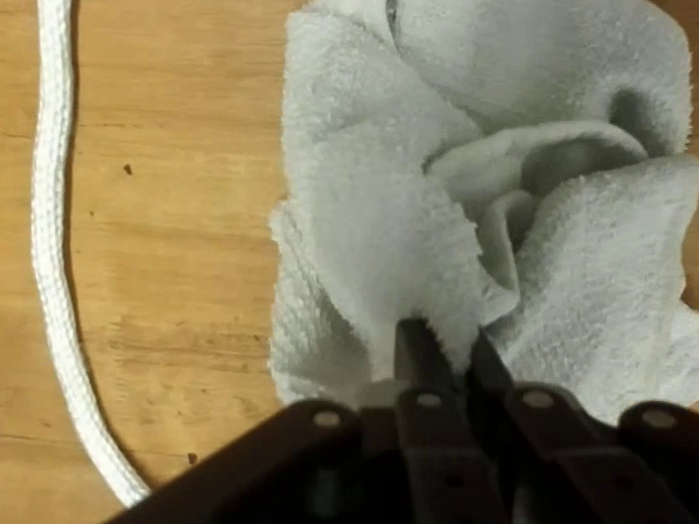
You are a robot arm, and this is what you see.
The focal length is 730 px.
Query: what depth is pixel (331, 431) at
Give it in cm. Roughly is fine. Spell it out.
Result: twelve centimetres
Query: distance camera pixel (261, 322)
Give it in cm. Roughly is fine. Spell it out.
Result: thirty-two centimetres
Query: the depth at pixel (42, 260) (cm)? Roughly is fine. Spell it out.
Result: thirty-two centimetres
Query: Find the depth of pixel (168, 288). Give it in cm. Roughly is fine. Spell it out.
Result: thirty-two centimetres
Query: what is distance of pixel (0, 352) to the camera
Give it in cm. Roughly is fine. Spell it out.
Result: thirty-five centimetres
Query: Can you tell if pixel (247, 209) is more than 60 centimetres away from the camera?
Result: nope
